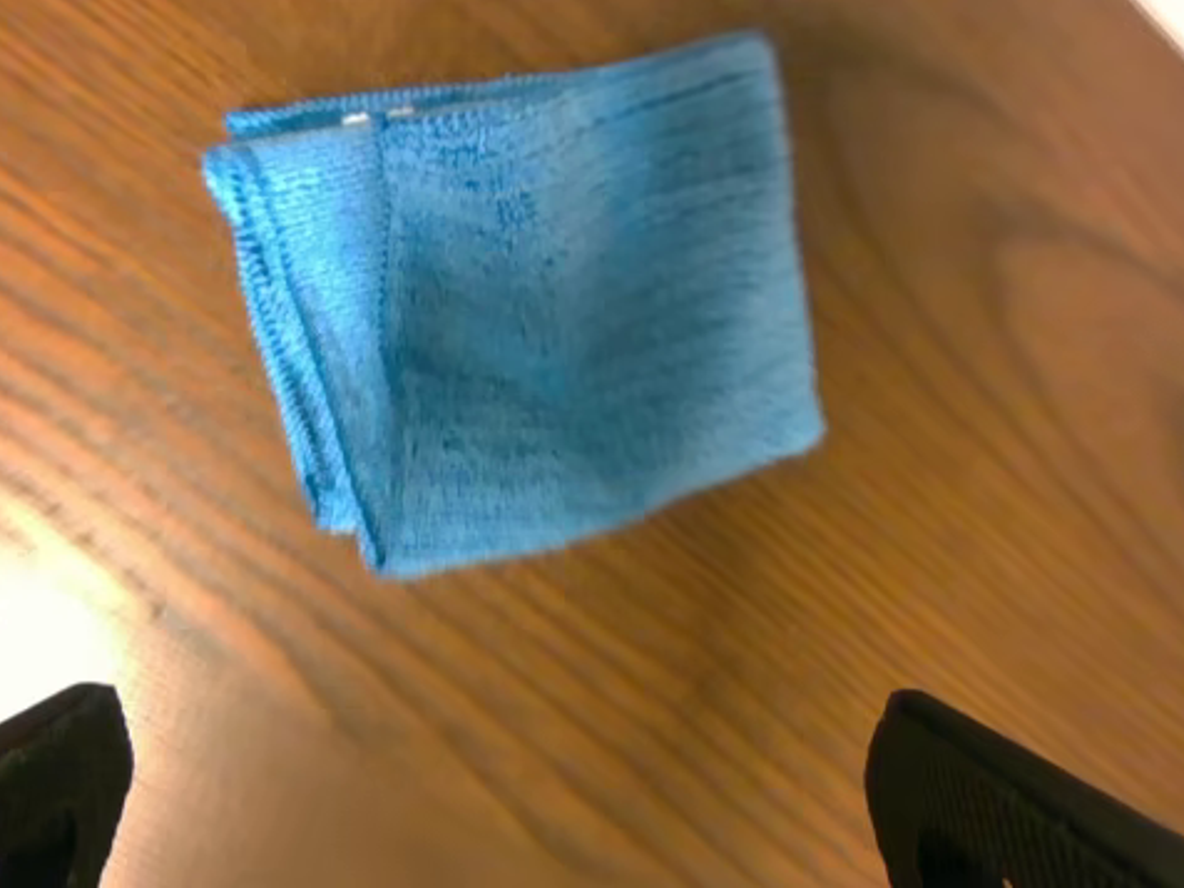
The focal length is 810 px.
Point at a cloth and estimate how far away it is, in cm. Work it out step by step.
Pixel: (523, 289)
Edges: (263, 353), (799, 270)
Apparent span = √((799 - 263)² + (353 - 270)²) = 542 px
Real span ≈ 14.5 cm
Distance from the camera = focal length · real span / apparent span = 810 · 14.5 / 542 = 21.7 cm
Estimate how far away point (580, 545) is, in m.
0.25
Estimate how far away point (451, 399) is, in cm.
19.8
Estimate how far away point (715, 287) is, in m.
0.21
